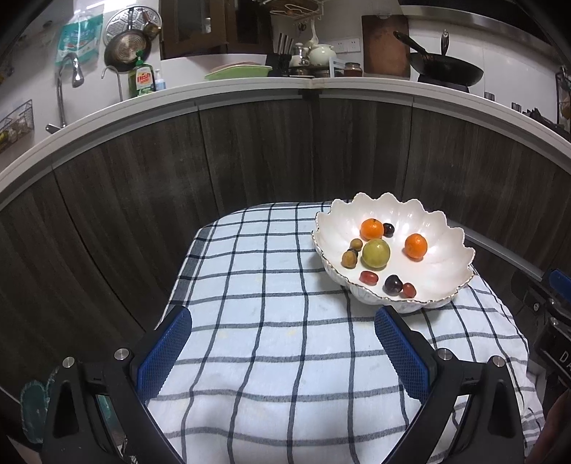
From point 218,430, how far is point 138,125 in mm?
580

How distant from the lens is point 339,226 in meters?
0.42

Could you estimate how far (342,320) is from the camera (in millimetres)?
280

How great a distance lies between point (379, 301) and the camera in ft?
0.79

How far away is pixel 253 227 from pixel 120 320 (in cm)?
51.5

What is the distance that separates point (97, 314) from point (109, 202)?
13.24 inches

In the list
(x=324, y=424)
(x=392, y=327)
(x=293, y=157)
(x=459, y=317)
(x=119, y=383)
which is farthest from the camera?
(x=293, y=157)

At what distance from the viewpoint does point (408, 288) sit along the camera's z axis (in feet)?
0.91

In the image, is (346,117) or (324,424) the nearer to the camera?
(324,424)

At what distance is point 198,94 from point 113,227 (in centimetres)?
38.9

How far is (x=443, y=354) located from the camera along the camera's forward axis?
0.196 feet

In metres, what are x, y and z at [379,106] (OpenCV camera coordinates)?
(0.288, -0.390, 0.564)

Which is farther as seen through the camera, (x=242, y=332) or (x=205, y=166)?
(x=205, y=166)

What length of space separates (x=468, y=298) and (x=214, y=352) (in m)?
0.40

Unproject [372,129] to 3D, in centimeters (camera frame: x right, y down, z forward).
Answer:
(27.8, -33.2, 62.2)

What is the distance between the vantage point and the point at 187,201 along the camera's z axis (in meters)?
0.56

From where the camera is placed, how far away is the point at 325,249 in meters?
0.35

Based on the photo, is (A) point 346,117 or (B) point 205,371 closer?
(B) point 205,371

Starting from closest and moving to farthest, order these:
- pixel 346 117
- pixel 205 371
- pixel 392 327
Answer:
1. pixel 392 327
2. pixel 205 371
3. pixel 346 117

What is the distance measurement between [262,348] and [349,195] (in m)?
0.69

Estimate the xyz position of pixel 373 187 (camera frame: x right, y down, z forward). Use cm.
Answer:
(30.5, -15.6, 72.2)

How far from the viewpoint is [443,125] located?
1.463 feet

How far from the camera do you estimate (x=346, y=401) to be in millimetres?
183
